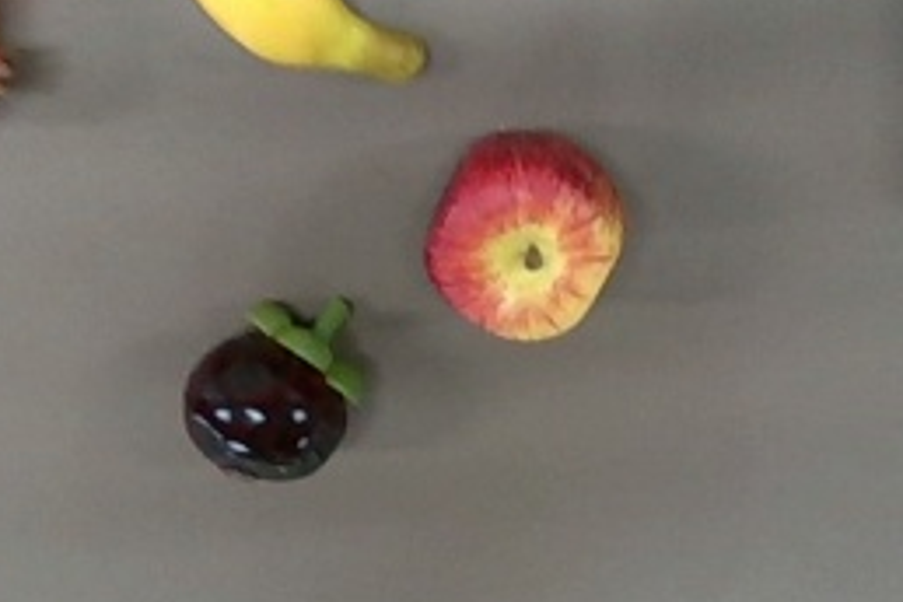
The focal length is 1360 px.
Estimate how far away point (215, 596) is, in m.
0.587
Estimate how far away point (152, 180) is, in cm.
50.7
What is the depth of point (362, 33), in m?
0.465
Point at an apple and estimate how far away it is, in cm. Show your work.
Pixel: (530, 225)
Opposite edges: (479, 326), (572, 141)
Apparent size = sqrt((572 - 479)^2 + (326 - 141)^2) = 207 px
Real size ≈ 7.1 cm
Depth = focal length * real size / apparent size = 1360 * 7.1 / 207 = 46.6 cm
